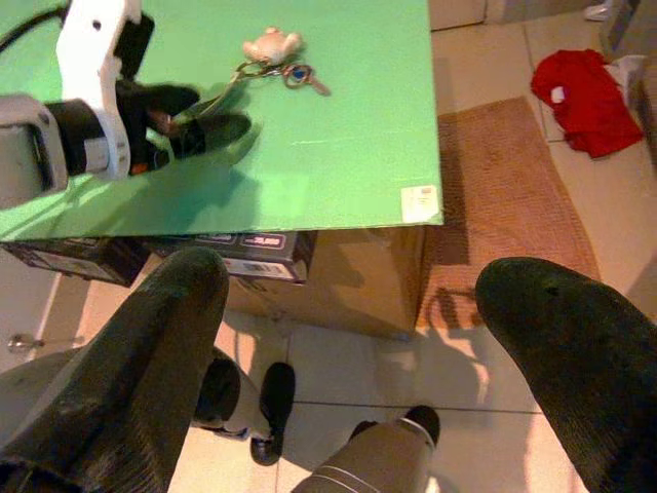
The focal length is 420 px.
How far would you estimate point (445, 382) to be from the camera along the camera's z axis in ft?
2.348

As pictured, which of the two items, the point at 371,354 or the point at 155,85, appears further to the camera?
the point at 371,354

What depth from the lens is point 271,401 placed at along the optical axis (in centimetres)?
74.1

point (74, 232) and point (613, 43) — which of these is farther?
point (613, 43)

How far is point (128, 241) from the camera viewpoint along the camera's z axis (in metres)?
0.352

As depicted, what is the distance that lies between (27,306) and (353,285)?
725 mm

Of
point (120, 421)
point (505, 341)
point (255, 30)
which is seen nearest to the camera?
point (120, 421)

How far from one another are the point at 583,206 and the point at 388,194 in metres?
0.647

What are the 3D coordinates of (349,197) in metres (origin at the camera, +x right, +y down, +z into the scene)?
(0.016, -0.033, 0.303)

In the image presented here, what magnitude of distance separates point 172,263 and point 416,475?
280mm

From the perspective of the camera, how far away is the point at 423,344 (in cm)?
74.7

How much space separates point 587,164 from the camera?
0.801 meters

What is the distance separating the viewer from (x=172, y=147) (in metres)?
0.338

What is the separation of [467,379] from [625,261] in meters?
0.347

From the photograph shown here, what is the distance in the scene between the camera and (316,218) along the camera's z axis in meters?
0.301

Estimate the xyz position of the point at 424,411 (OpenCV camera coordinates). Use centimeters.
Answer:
(16.1, 28.2, 69.0)

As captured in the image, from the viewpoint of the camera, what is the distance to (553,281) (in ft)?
0.256

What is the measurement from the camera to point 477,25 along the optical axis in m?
0.994

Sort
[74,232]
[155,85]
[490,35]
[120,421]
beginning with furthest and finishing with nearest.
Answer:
[490,35]
[74,232]
[155,85]
[120,421]

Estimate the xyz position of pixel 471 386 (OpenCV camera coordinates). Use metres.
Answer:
(0.245, 0.245, 0.703)

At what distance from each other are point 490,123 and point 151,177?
2.471ft

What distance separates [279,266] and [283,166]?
79 millimetres
